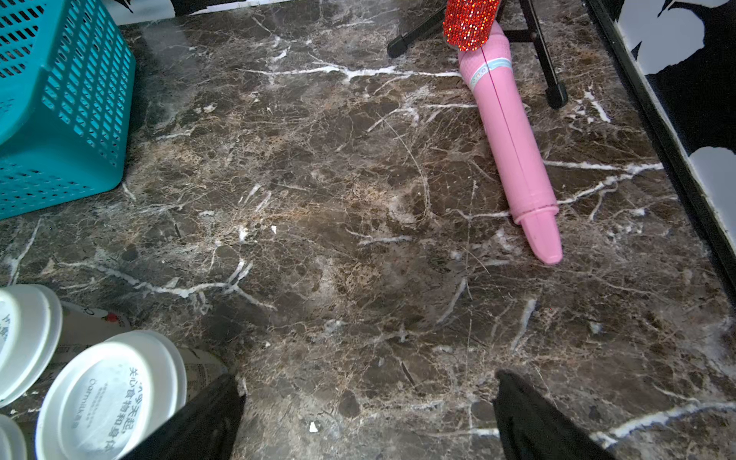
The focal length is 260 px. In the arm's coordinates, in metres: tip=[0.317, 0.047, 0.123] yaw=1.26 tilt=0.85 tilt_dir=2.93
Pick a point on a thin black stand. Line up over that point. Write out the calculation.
Thin black stand: at (558, 94)
Spot straight below the gripper: (382, 365)
Offset right in the image ≈ 0.176 m
Offset up in the image ≈ 0.224 m
Image right, in the arm's axes = (cos(yaw), sin(yaw)) = (cos(1.26), sin(1.26)) = (0.306, 0.952)
Image up, in the arm's axes = (-sin(yaw), cos(yaw)) = (-0.952, 0.306)
Move = offset right × image right + offset up × image up = 0.176 × (0.306, 0.952) + 0.224 × (-0.952, 0.306) = (-0.159, 0.236) m
Goal = tip + move = (0.317, 0.047) + (-0.159, 0.236) = (0.158, 0.283) m
Length of the move = √((-0.159)² + 0.236²) = 0.285 m
Lined up to begin with (within 0.02 m)? 0.285 ≥ 0.02, so no
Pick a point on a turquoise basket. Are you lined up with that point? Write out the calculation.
Turquoise basket: at (67, 63)
Spot straight below the gripper: (382, 365)
Offset right in the image ≈ -0.272 m
Offset up in the image ≈ 0.232 m
Image right, in the arm's axes = (cos(yaw), sin(yaw)) = (cos(1.26), sin(1.26)) = (0.306, 0.952)
Image up, in the arm's axes = (-sin(yaw), cos(yaw)) = (-0.952, 0.306)
Move = offset right × image right + offset up × image up = -0.272 × (0.306, 0.952) + 0.232 × (-0.952, 0.306) = (-0.304, -0.188) m
Goal = tip + move = (0.317, 0.047) + (-0.304, -0.188) = (0.013, -0.141) m
Length of the move = √((-0.304)² + (-0.188)²) = 0.357 m
Lined up (within 0.02 m)? 0.357 ≥ 0.02, so no
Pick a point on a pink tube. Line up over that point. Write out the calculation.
Pink tube: at (487, 71)
Spot straight below the gripper: (382, 365)
Offset right in the image ≈ 0.104 m
Offset up in the image ≈ 0.234 m
Image right, in the arm's axes = (cos(yaw), sin(yaw)) = (cos(1.26), sin(1.26)) = (0.306, 0.952)
Image up, in the arm's axes = (-sin(yaw), cos(yaw)) = (-0.952, 0.306)
Move = offset right × image right + offset up × image up = 0.104 × (0.306, 0.952) + 0.234 × (-0.952, 0.306) = (-0.191, 0.171) m
Goal = tip + move = (0.317, 0.047) + (-0.191, 0.171) = (0.126, 0.218) m
Length of the move = √((-0.191)² + 0.171²) = 0.256 m
Lined up to begin with (within 0.02 m)? 0.256 ≥ 0.02, so no
